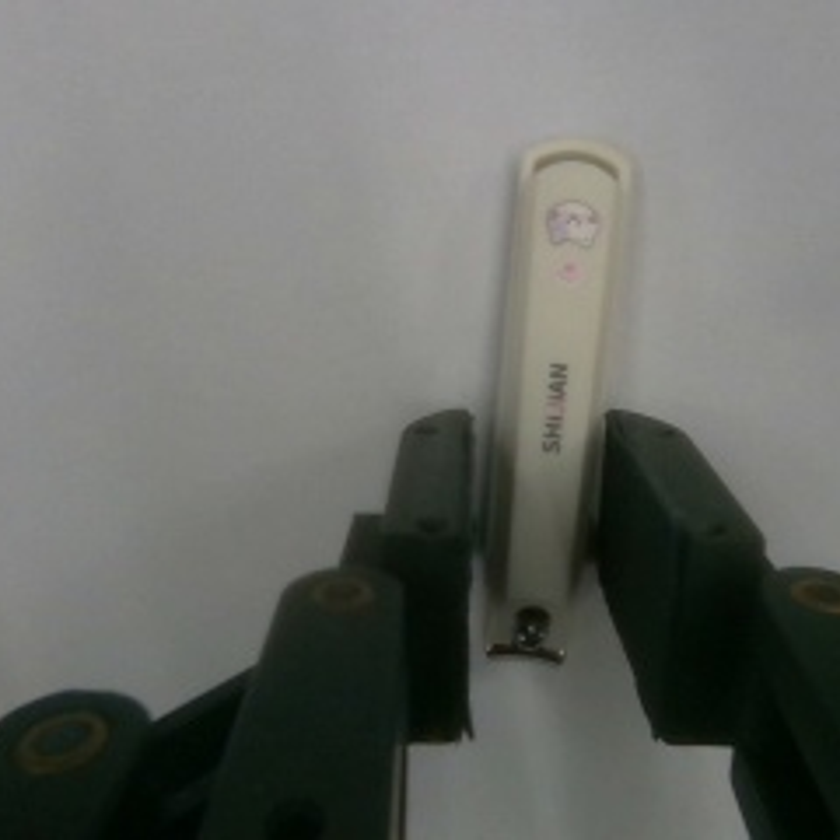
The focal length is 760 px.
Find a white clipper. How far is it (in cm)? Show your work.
Position in the image: (575, 169)
Edge pixels: (528, 654), (578, 142)
Apparent size = sqrt((578 - 528)**2 + (654 - 142)**2) = 514 px
True size ~ 6.9 cm
Depth = focal length * true size / apparent size = 760 * 6.9 / 514 = 10.2 cm
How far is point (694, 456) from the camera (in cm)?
8.3
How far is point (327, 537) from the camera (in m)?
0.11
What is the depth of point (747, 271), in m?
0.11
